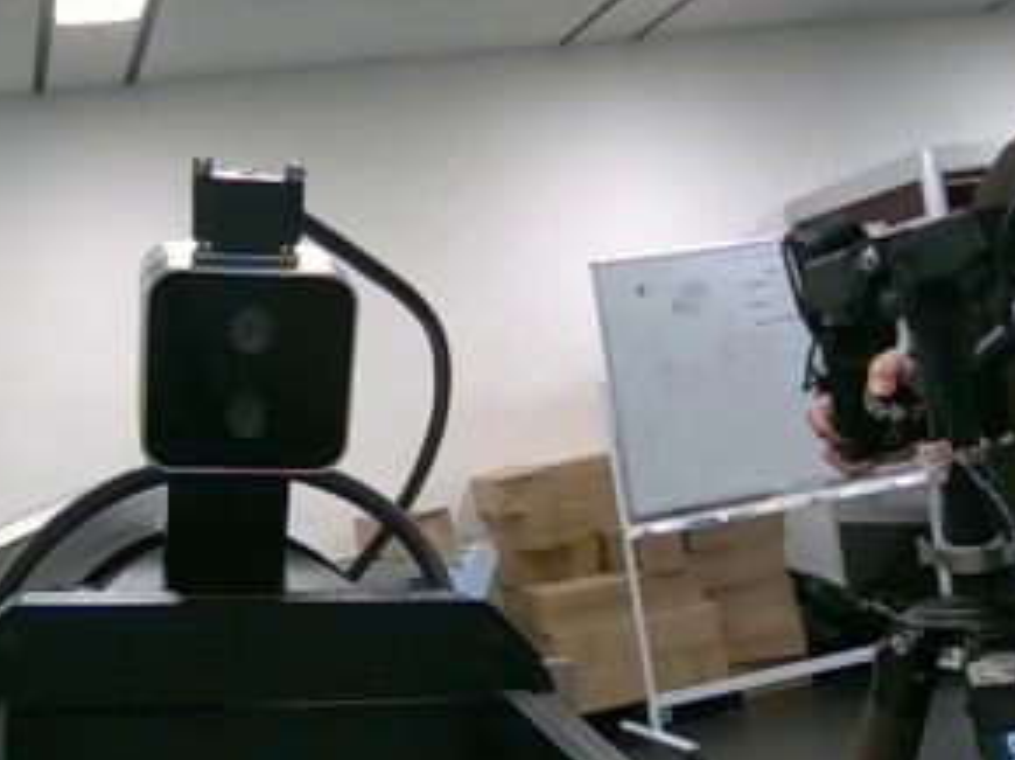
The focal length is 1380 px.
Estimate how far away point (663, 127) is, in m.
5.64
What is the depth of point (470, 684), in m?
0.26
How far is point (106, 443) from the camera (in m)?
5.02
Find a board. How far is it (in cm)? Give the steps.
Position in the image: (705, 380)
Edge pixels: (687, 251), (731, 500)
Apparent size = sqrt((731 - 687)**2 + (500 - 251)**2) = 253 px
Real size ~ 88.2 cm
Distance = focal length * real size / apparent size = 1380 * 88.2 / 253 = 481.1 cm
